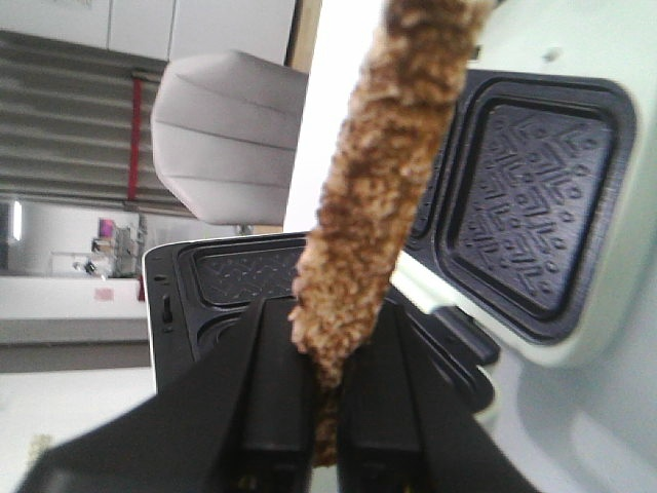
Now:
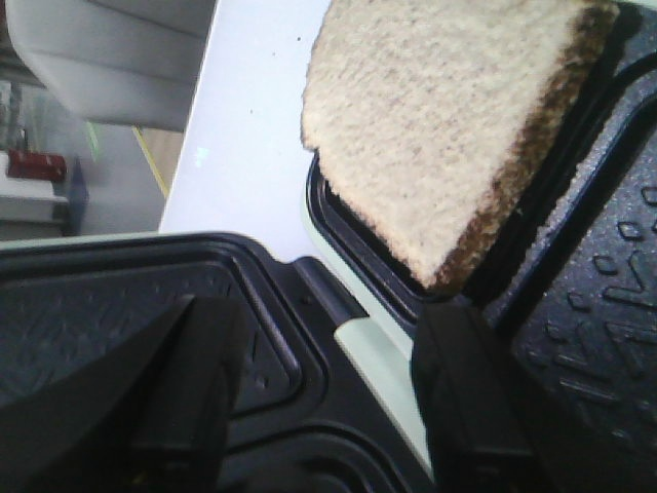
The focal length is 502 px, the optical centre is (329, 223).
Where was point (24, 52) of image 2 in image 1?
[165, 178]
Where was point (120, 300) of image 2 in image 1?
[260, 261]
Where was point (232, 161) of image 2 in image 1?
hidden
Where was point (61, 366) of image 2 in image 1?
[236, 281]
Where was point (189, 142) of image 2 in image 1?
[290, 214]
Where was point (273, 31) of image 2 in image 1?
[340, 126]
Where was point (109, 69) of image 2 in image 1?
[227, 183]
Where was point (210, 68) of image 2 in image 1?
[302, 160]
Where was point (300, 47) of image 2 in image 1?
hidden
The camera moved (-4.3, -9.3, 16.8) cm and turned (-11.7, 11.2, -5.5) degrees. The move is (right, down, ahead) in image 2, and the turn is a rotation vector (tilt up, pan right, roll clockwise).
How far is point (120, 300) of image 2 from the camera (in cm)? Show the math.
Match in image 1: (260, 261)
Lens distortion: small
With the camera's turn undone = (260, 261) rotated by (11.7, -11.2, 5.5) degrees = (156, 145)
Parallax in y = 145 - 300 = -155 px
Pixels from centre = 145 - 223 = -78 px
Depth = (focal length · move down - pixels from centre · move ahead) / parallax = (502 · (-9.3) - (-78) · 16.8) / (-155) = (-4668.6 - (-1310.4)) / (-155) = -3358.2 / (-155) = 21.7 cm
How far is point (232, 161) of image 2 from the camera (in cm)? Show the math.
Match in image 1: hidden, so can't triangulate
Estimated depth ≈ 49.5 cm
